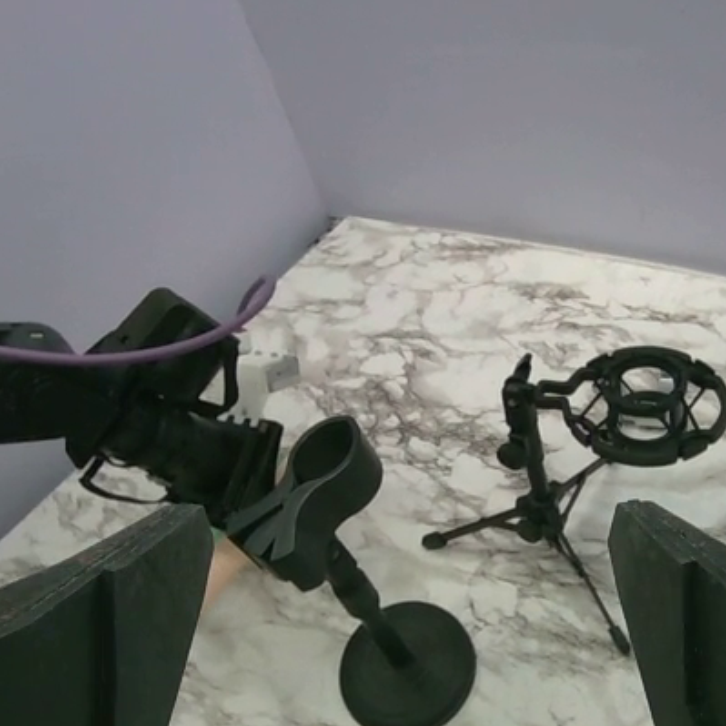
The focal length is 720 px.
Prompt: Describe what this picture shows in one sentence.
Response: A black robot arm with a purple cable reaches toward a black clip holder on a round base, with a small black tripod stand holding a ring-shaped mount nearby on a marble-patterned surface.

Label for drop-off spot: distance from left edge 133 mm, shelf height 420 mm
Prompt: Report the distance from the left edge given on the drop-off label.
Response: The label gives a distance from the left edge of 133 mm.

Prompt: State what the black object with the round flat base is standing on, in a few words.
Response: A white marble-patterned surface

Prompt: Which way to the stand near (x=406, y=665) from the tool tip, left or right?
Response: Left

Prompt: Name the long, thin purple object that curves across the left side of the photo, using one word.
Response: Cable

